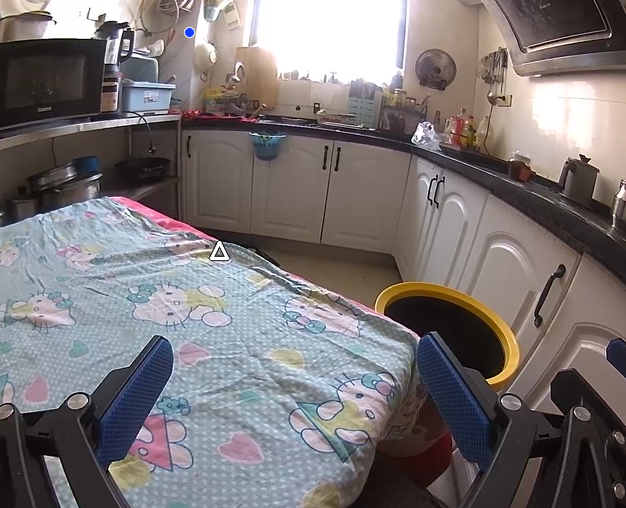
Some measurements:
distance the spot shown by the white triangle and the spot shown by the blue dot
179.7 centimeters.
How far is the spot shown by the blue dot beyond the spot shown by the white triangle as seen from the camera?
93.8 centimeters.
